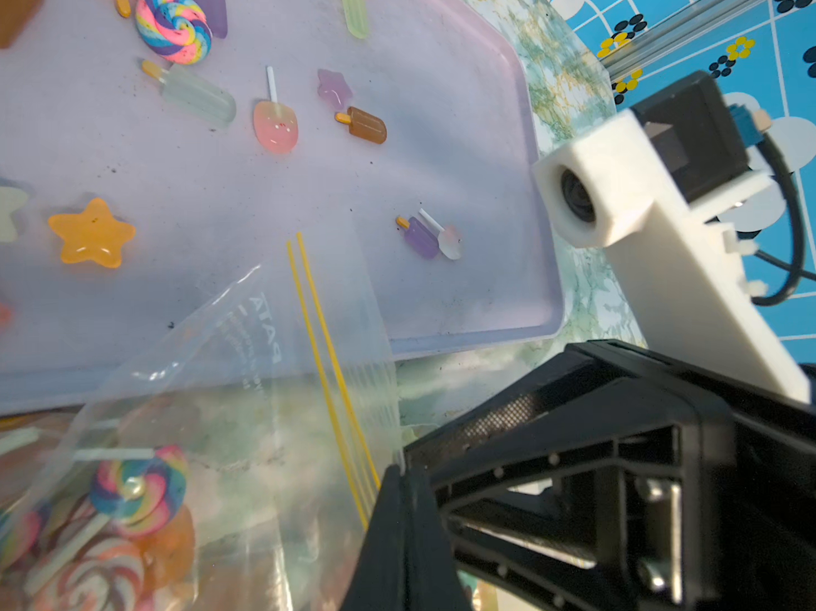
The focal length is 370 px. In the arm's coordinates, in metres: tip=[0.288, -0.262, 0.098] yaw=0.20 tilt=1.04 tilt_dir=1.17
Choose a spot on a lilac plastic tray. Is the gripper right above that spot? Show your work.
Lilac plastic tray: pixel (50, 112)
Going straight down, the gripper lands at: (253, 455)
Offset right in the image ≈ -0.087 m
Offset up in the image ≈ 0.108 m
Image right, in the arm's axes = (cos(yaw), sin(yaw)) = (cos(0.20), sin(0.20)) = (0.980, 0.199)
Image up, in the arm's axes = (-sin(yaw), cos(yaw)) = (-0.199, 0.980)
Move = offset right · image right + offset up · image up = -0.087 · (0.980, 0.199) + 0.108 · (-0.199, 0.980) = (-0.107, 0.089) m
New position = tip + move = (0.288, -0.262) + (-0.107, 0.089) = (0.181, -0.173) m
Length of the move = √((-0.107)² + 0.089²) = 0.139 m
Lined up (within 0.02 m)? 0.139 ≥ 0.02, so no
